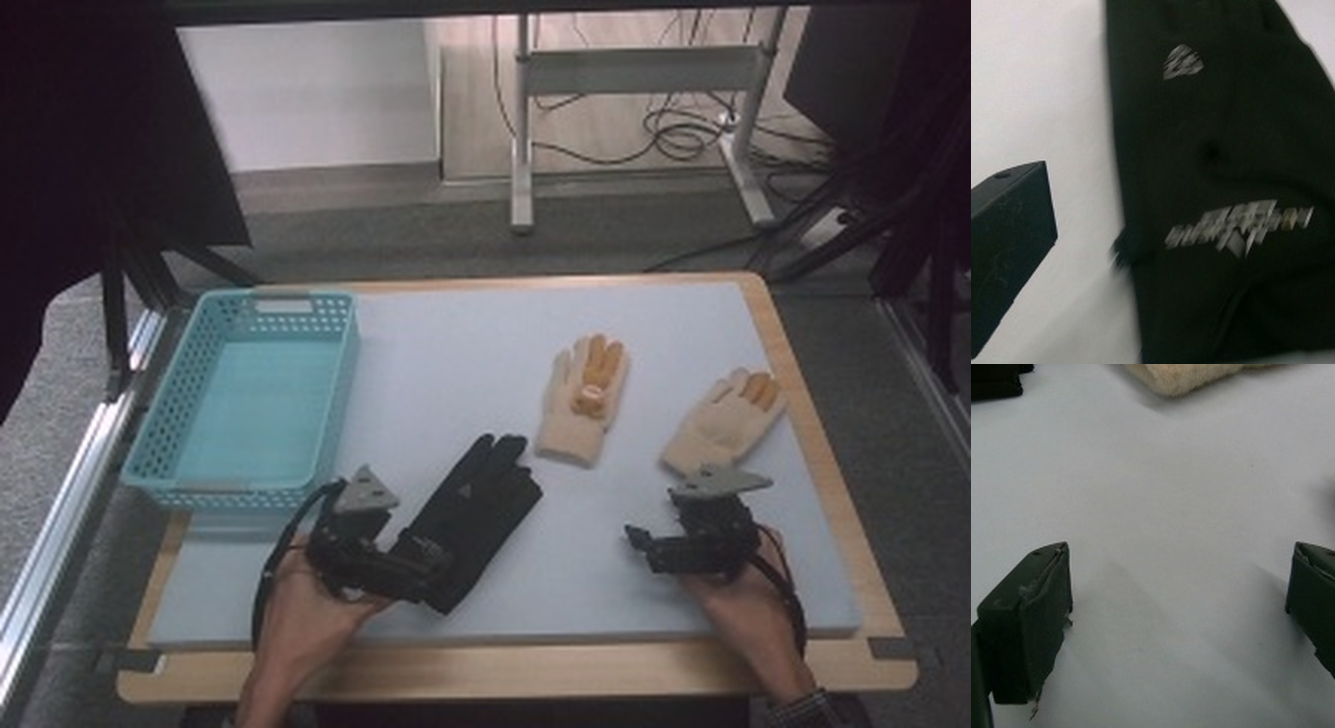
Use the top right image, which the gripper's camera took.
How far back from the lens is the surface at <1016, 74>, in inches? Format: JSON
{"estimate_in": 7.4}
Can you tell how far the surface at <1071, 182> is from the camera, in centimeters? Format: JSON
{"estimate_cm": 16.1}
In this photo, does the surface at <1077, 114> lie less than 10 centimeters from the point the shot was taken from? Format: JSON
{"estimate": false}
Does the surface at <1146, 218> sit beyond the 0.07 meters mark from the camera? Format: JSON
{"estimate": true}
